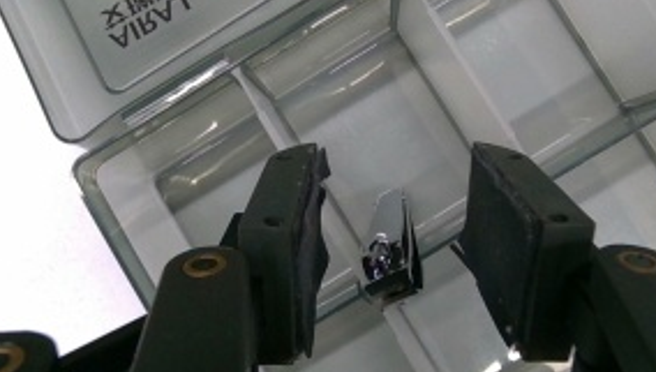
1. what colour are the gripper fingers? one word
Black
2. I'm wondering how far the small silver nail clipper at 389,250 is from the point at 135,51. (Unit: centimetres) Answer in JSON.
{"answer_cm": 9}
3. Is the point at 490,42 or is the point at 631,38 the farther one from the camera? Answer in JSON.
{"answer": "point at 490,42"}
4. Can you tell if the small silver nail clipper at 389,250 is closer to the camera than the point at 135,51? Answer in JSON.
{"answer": true}
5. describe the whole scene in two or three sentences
A gripper with two dark fingers is open above a clear plastic box divided into compartments. A small shiny nail clipper sits between the fingers, over the dividers. The box's lid is at the upper left, with some lettering on it that appears upside down.
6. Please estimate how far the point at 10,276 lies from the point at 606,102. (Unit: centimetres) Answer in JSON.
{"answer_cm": 20}
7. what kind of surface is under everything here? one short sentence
It's a plain white surface, visible at the left of the frame.
